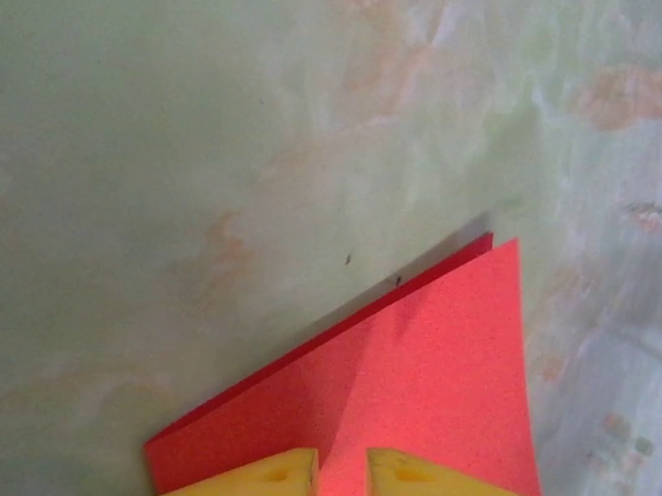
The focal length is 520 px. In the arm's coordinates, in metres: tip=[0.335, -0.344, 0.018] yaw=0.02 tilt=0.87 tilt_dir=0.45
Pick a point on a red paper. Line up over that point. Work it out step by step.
Red paper: at (417, 376)
Where the gripper would land: (327, 434)
Offset right in the picture: about 0.028 m
Offset up in the picture: about 0.003 m
Picture right, in the arm's axes = (cos(yaw), sin(yaw)) = (cos(0.02), sin(0.02)) = (1.000, 0.020)
Picture up, in the arm's axes = (-sin(yaw), cos(yaw)) = (-0.020, 1.000)
Move = offset right * picture right + offset up * picture up = 0.028 * (1.000, 0.020) + 0.003 * (-0.020, 1.000) = (0.028, 0.004) m
Target = tip + move = (0.335, -0.344) + (0.028, 0.004) = (0.363, -0.340) m
Distance to move = sqrt(0.028^2 + 0.004^2) = 0.028 m
Lined up before the move (within 0.02 m)? 0.028 >= 0.02, so no
